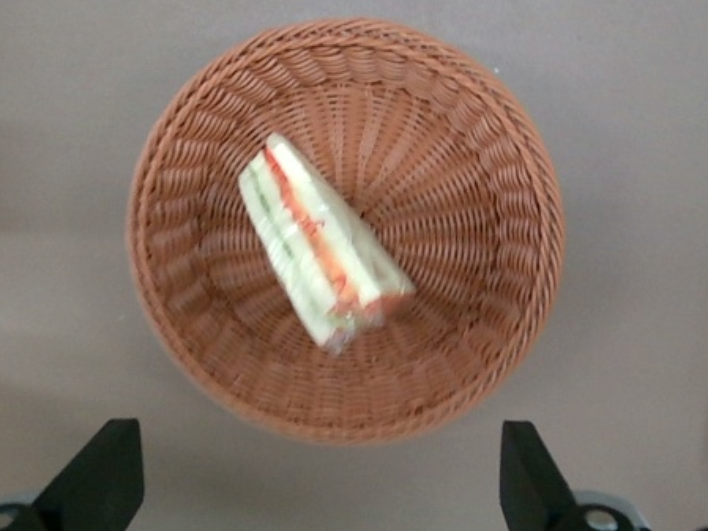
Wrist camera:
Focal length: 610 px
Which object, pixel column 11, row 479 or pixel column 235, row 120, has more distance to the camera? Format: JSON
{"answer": "pixel column 11, row 479"}

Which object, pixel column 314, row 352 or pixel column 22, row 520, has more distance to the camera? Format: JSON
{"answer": "pixel column 314, row 352"}

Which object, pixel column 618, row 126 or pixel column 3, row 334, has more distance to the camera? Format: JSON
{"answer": "pixel column 3, row 334"}

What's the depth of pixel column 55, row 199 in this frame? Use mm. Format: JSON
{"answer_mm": 469}

